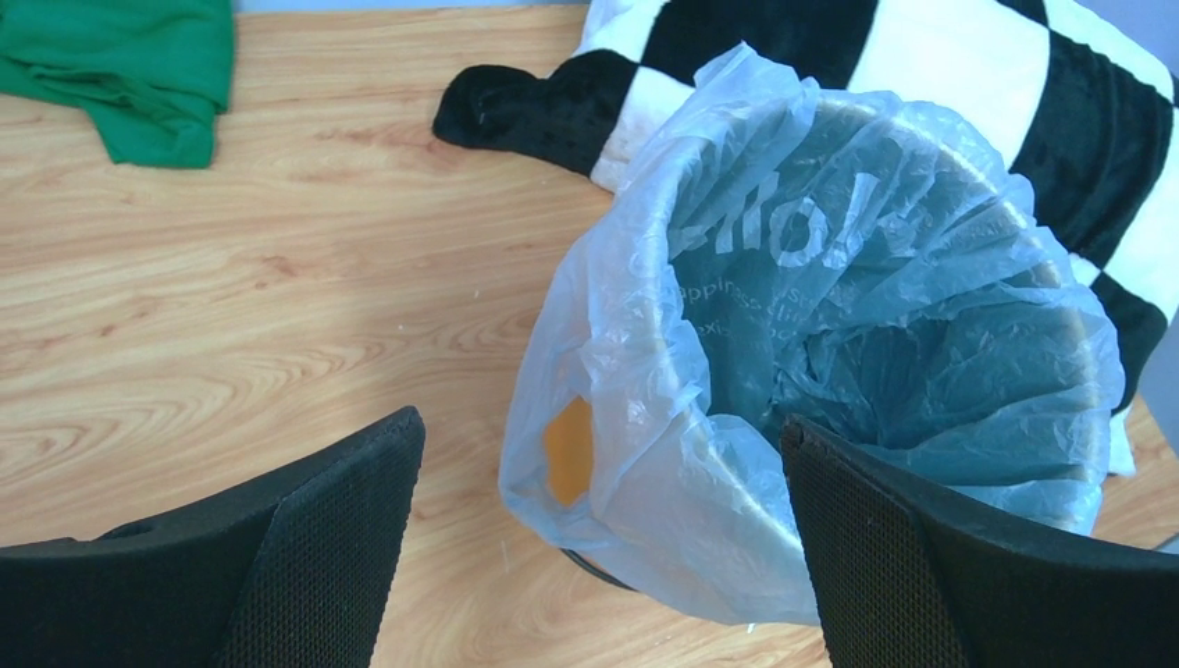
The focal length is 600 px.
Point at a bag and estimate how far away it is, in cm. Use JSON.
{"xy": [816, 272], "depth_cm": 32.8}
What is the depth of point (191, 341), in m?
0.408
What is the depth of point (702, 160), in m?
0.252
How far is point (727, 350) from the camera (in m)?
0.408
